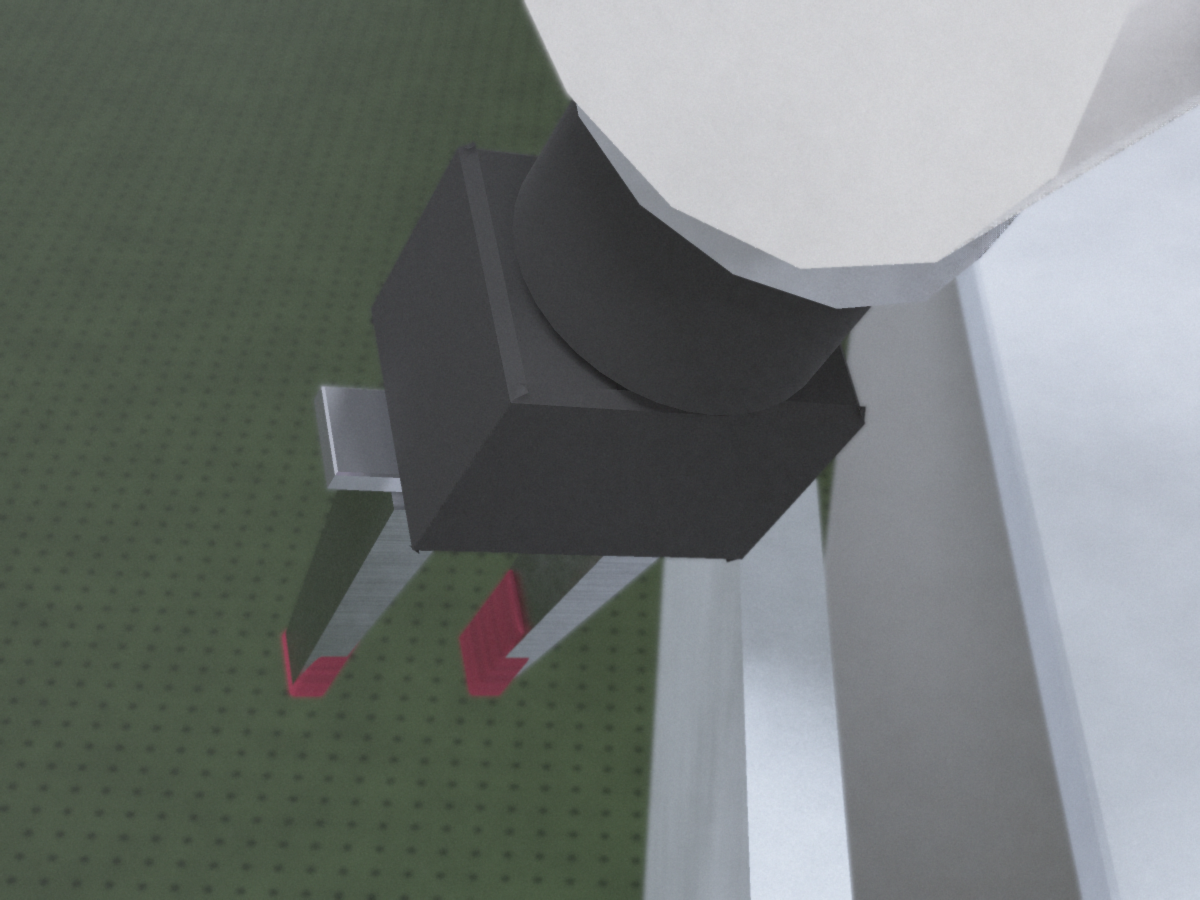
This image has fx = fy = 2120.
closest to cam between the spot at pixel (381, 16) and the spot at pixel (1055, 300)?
the spot at pixel (1055, 300)

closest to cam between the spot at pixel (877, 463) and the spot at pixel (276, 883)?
the spot at pixel (877, 463)

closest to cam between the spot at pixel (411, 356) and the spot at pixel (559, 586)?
the spot at pixel (411, 356)

